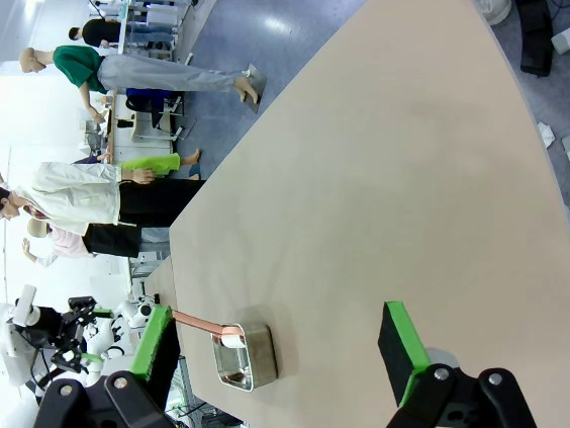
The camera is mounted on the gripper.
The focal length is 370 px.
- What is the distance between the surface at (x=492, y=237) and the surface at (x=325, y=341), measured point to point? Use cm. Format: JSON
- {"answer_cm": 29.2}
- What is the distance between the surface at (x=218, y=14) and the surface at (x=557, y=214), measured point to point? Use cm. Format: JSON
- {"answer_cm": 369.6}
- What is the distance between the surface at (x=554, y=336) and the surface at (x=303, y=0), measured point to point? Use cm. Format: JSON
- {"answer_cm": 223.7}
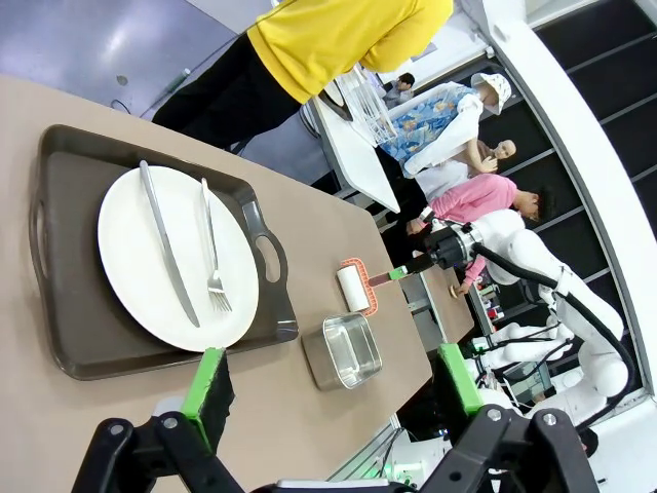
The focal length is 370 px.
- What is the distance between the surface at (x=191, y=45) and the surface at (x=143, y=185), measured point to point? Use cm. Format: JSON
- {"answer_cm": 236.5}
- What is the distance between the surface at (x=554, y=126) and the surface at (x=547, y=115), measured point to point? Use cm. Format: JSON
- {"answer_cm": 13.6}
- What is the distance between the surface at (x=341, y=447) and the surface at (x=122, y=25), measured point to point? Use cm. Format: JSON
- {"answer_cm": 233.3}
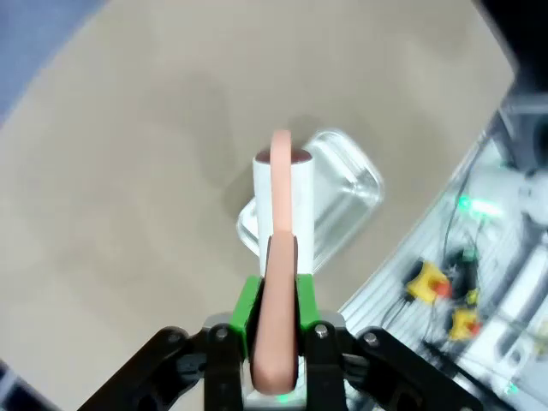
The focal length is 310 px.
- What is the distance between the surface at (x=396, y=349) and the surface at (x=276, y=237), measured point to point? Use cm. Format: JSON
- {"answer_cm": 10.4}
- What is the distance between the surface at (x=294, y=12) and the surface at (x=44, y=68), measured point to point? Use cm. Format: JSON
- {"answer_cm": 37.7}
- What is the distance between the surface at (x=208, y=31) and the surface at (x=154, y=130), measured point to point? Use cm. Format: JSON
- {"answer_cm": 15.7}
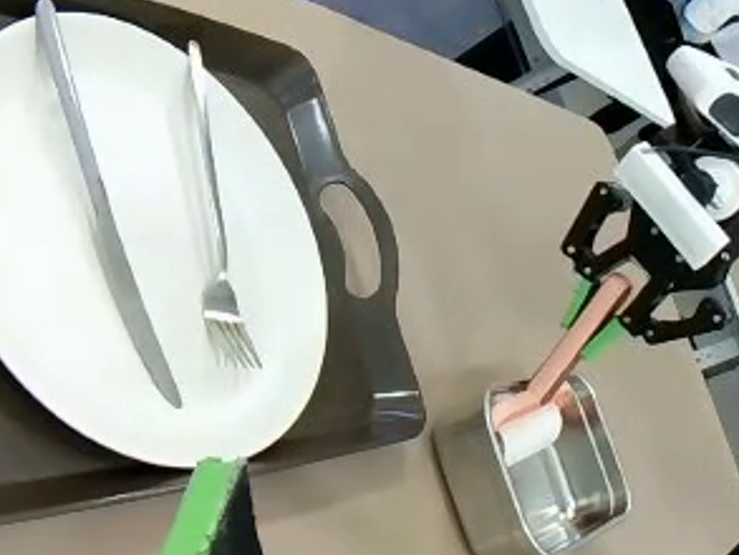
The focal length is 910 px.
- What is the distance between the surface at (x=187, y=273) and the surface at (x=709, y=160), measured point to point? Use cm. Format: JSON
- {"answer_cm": 30.5}
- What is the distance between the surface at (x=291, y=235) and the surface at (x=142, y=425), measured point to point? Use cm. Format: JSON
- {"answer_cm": 18.0}
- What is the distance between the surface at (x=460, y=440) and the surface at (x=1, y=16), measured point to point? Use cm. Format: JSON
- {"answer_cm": 39.1}
